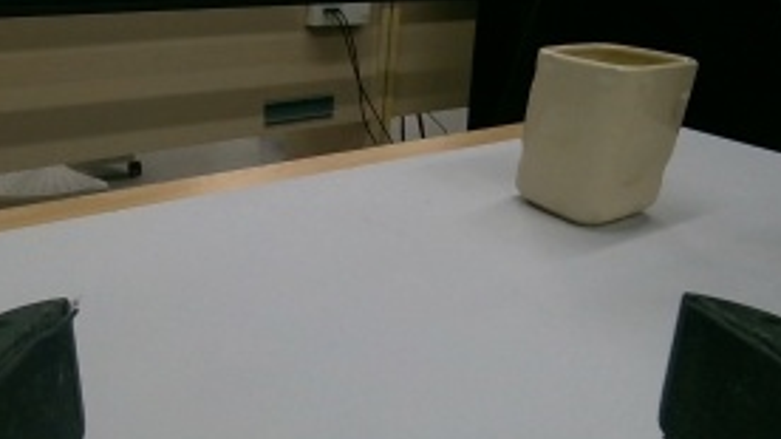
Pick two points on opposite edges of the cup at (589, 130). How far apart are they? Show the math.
Real size ≈ 9.7 cm
Opposite edges: (527, 118), (671, 147)
Apparent size = √((671 − 527)² + (147 − 118)²) = 147 px
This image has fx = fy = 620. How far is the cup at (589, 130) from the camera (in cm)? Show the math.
Depth = focal length × real size ÷ apparent size = 620 × 9.7 ÷ 147 = 40.9 cm
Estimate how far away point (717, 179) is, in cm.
51.5
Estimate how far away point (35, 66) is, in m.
1.288
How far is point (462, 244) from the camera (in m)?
0.401
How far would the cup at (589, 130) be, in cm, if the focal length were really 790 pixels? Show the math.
Depth = focal length × real size ÷ apparent size = 790 × 9.7 ÷ 147 = 52.1 cm
